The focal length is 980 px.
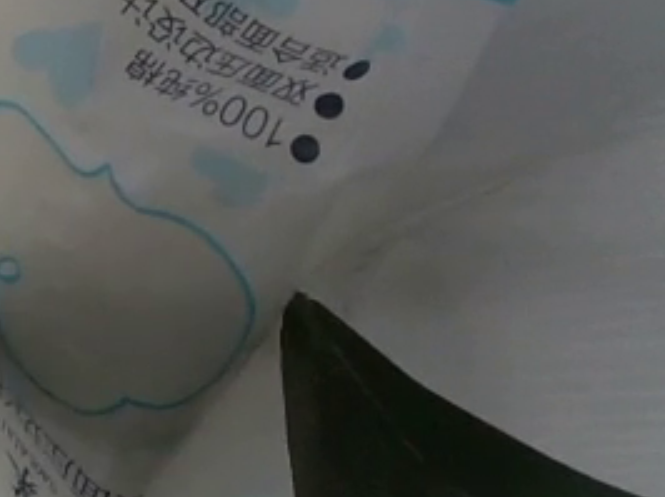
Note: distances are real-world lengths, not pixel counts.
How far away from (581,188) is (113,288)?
7.4cm

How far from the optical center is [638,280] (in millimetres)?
166

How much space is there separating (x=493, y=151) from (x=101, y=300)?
0.065m

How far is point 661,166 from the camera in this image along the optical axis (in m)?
0.155

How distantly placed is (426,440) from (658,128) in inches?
3.07

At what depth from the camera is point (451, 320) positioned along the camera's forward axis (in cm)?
17.6

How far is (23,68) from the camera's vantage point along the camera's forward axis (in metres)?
0.124

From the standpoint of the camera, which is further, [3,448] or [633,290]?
[633,290]

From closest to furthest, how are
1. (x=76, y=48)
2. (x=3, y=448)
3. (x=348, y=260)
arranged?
(x=76, y=48), (x=3, y=448), (x=348, y=260)

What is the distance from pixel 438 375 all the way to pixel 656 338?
3.6 centimetres

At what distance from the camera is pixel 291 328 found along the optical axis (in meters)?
0.141

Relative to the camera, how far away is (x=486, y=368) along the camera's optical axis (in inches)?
7.09

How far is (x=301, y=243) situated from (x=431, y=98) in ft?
0.087

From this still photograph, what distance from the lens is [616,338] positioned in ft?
0.566

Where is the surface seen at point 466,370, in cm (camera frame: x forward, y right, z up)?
(18.1, 2.3, -2.1)

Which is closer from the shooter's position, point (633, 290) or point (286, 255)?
point (286, 255)

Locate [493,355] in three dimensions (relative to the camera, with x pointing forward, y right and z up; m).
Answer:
(0.178, 0.027, -0.018)

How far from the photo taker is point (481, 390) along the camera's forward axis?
0.183 meters

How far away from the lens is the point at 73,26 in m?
0.123

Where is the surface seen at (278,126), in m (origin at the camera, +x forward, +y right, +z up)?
(0.128, -0.007, 0.016)

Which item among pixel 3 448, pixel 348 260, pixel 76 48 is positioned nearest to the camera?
pixel 76 48

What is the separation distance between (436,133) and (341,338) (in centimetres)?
3.8

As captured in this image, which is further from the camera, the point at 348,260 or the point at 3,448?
the point at 348,260
